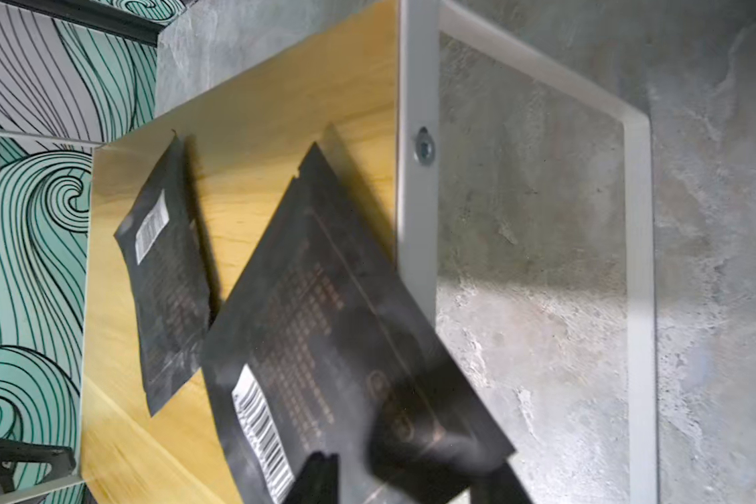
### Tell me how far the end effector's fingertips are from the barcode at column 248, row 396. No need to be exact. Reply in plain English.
The barcode at column 248, row 396 sits 2 inches from the gripper's fingertips.

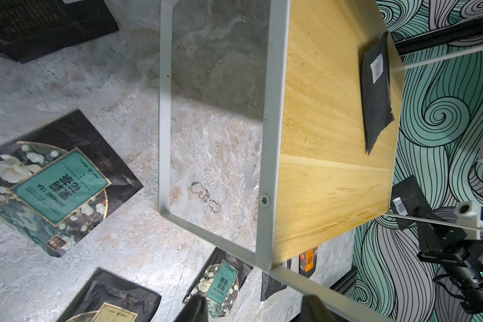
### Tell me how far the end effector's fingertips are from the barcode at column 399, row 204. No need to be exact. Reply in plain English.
The barcode at column 399, row 204 sits 18 inches from the gripper's fingertips.

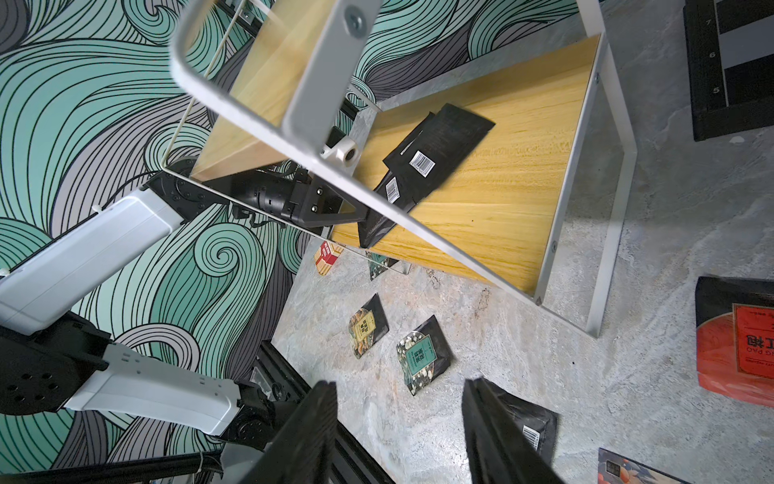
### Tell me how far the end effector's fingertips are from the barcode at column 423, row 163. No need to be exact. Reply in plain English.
The barcode at column 423, row 163 sits 9 inches from the gripper's fingertips.

